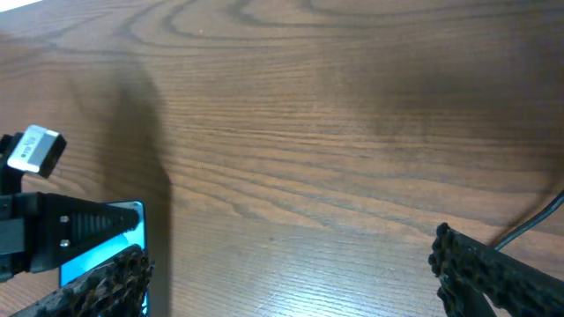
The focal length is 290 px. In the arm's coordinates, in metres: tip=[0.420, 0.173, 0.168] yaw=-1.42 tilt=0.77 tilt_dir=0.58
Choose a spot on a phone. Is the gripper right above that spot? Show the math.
Phone: pixel (85, 262)
Spot straight below the gripper: (353, 244)
Offset right in the image ≈ -0.261 m
Offset up in the image ≈ -0.022 m
Image right, in the arm's axes = (cos(yaw), sin(yaw)) = (cos(-1.42), sin(-1.42)) = (0.150, -0.989)
Image up, in the arm's axes = (-sin(yaw), cos(yaw)) = (0.989, 0.150)
Move = offset right × image right + offset up × image up = -0.261 × (0.150, -0.989) + (-0.022) × (0.989, 0.150) = (-0.061, 0.255) m
New position = tip + move = (0.420, 0.173) + (-0.061, 0.255) = (0.359, 0.428) m
Length of the move = √((-0.061)² + 0.255²) = 0.262 m
Lined up (within 0.02 m)? 0.262 ≥ 0.02, so no
